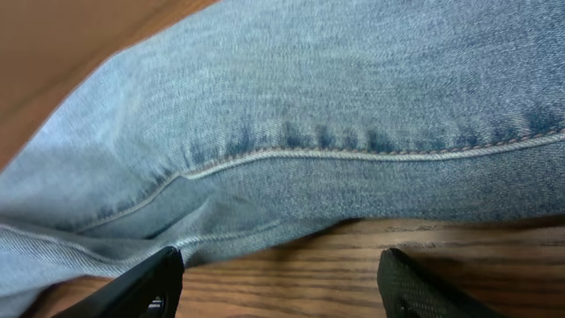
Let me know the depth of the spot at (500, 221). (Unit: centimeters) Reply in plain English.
The distance between the camera and the spot at (500, 221) comes out to 9.1cm.
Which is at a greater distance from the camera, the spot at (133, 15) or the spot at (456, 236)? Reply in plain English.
Of the spot at (133, 15) and the spot at (456, 236), the more remote from the camera is the spot at (133, 15).
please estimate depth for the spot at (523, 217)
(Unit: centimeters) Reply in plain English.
The estimated depth of the spot at (523, 217) from the camera is 8.9cm.
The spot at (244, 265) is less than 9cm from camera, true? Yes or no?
no
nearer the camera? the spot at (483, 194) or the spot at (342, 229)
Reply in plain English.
Between the spot at (483, 194) and the spot at (342, 229), the one more in the foreground is the spot at (483, 194).
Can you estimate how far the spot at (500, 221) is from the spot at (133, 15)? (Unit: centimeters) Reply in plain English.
The actual distance between the spot at (133, 15) and the spot at (500, 221) is close to 33.3cm.
